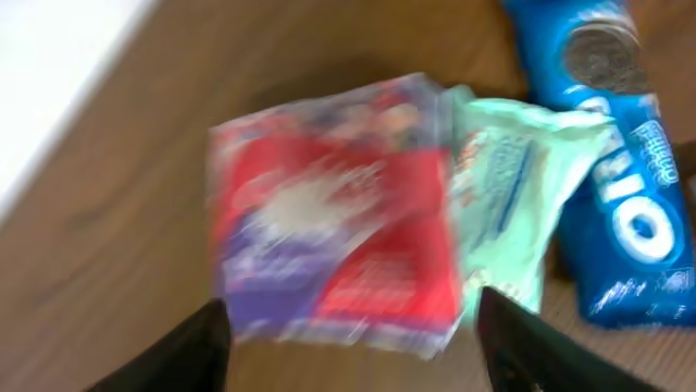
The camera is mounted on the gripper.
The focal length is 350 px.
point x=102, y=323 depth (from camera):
10.9in
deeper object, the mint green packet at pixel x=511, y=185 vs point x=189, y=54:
Point x=189, y=54
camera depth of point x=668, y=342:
7.2in
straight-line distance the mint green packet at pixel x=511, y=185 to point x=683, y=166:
3.9in
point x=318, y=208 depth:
6.8in
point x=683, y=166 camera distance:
7.5in
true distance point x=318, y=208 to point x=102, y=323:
9.0in
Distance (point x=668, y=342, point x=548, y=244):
2.9in
